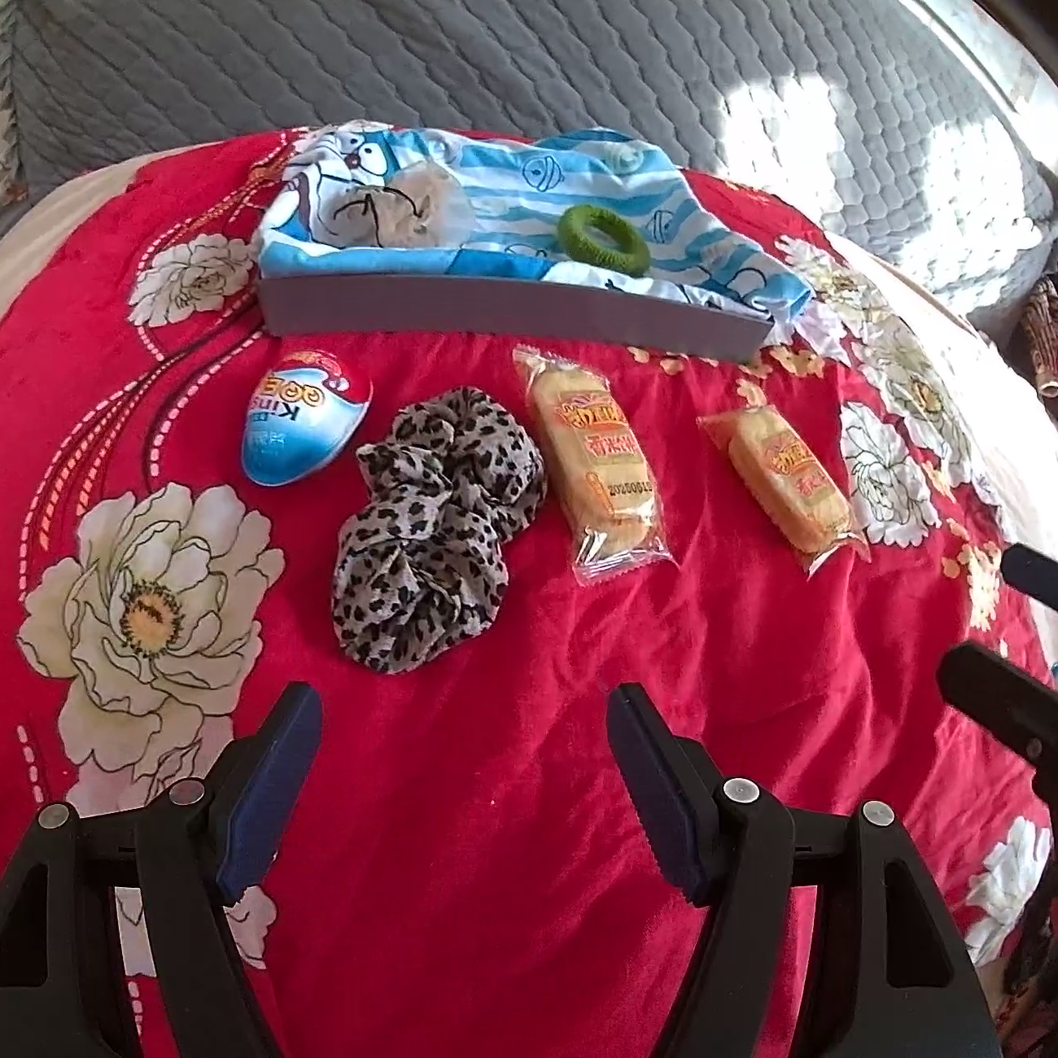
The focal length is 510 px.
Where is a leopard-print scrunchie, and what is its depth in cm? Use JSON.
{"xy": [456, 475], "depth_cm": 19.0}
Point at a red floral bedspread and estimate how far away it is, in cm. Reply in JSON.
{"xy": [80, 601], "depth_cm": 16.7}
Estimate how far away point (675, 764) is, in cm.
8.2
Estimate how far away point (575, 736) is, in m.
0.168
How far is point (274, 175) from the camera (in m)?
0.331
